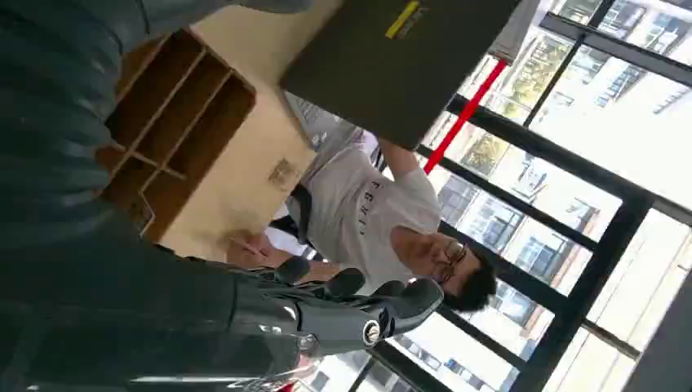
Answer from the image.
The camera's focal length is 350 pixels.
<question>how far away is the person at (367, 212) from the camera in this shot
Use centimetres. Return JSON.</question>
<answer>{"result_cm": 98.9}</answer>
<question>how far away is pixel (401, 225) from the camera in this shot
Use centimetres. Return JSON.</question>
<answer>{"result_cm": 95.6}</answer>
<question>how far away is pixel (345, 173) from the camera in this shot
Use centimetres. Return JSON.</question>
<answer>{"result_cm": 104.3}</answer>
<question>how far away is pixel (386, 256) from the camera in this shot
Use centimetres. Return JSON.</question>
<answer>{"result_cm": 96.1}</answer>
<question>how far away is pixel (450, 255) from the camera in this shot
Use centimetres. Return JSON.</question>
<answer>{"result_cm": 88.5}</answer>
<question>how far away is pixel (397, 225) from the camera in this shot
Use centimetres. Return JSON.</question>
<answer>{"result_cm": 95.9}</answer>
